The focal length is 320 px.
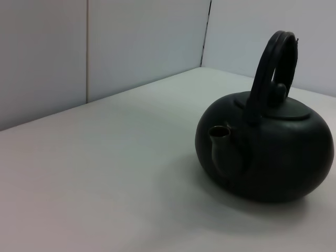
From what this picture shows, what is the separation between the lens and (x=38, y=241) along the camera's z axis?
0.241 meters

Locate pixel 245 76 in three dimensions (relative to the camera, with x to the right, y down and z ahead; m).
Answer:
(0.199, -0.124, 0.784)

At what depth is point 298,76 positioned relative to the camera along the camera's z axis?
728 mm

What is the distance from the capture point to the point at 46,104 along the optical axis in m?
0.450

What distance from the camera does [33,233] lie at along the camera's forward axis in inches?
9.72

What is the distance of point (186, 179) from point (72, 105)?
0.794 feet

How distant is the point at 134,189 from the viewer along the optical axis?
1.021 feet

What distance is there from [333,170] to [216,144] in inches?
8.93

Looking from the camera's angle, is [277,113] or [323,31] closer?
[277,113]

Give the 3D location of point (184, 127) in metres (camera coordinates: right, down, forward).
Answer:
(0.029, 0.001, 0.461)

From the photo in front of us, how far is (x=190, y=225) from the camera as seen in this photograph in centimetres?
27.2

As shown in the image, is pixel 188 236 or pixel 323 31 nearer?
pixel 188 236

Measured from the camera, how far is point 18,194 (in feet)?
0.941

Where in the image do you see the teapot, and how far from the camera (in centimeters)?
(267, 152), 27.4 centimeters

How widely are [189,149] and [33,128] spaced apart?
0.654ft

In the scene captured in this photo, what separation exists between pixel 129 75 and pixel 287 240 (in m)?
0.408

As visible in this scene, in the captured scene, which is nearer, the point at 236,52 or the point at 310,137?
the point at 310,137

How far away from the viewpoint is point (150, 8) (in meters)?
0.578
